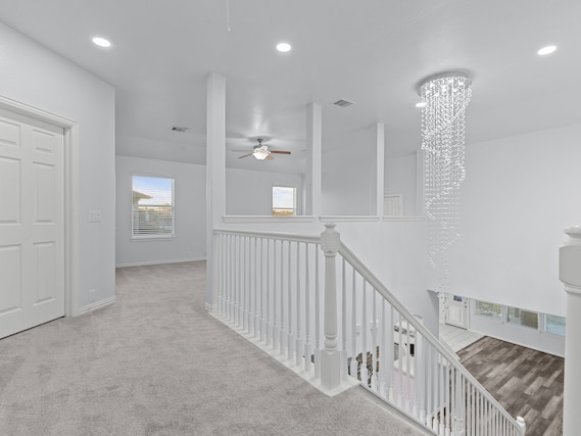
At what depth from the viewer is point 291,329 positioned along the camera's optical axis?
7.62ft

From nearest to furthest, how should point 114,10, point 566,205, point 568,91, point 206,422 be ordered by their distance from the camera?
point 206,422, point 114,10, point 568,91, point 566,205

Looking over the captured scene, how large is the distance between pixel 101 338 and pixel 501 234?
23.3ft

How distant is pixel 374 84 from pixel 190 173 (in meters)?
5.62

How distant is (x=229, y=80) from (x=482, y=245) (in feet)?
20.2

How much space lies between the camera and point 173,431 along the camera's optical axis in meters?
1.53

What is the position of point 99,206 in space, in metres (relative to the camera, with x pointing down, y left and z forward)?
(-0.14, 2.30, 3.67)

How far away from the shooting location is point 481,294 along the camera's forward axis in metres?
6.32

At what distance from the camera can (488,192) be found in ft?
20.7

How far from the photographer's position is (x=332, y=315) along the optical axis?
1.93m

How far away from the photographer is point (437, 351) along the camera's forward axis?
2.41m

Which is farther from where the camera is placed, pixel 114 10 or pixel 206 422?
pixel 114 10

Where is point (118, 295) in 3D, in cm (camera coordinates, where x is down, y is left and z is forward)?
(110, 241, 428)

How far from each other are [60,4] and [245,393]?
3264mm

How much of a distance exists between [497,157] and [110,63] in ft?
23.2

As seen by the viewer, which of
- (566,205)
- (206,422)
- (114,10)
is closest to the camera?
(206,422)

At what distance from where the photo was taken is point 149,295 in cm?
433

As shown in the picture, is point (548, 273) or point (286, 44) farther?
point (548, 273)

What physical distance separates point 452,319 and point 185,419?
35.9 ft

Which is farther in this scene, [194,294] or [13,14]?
[194,294]

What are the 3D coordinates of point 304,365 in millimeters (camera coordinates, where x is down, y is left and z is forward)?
(1077, -109, 2163)

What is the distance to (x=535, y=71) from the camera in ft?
11.3

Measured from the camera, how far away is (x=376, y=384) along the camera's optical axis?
2.12 meters
